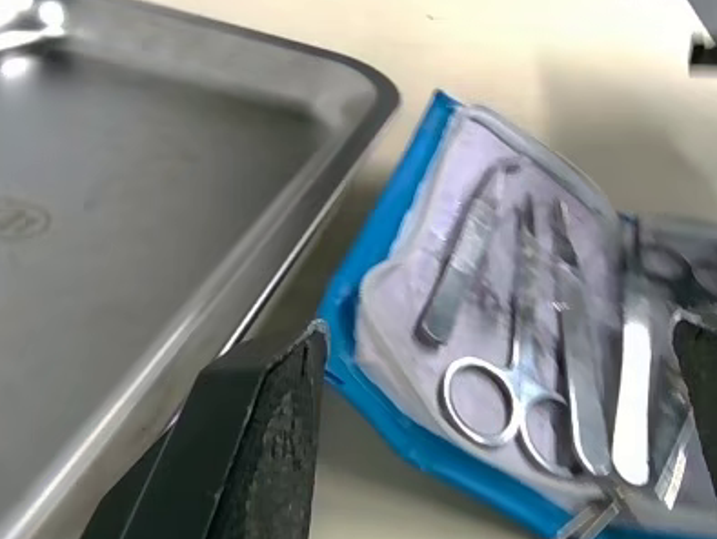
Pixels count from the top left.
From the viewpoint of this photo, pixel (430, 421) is 170 millimeters away.
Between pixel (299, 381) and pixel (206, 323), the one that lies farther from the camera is pixel (206, 323).
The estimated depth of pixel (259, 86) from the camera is 350 millimeters.
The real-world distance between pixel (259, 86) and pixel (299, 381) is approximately 286 millimeters.
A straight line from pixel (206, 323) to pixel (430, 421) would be 80 millimeters long.
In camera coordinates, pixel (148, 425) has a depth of 185 millimeters.
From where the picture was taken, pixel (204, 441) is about 67 millimeters away.
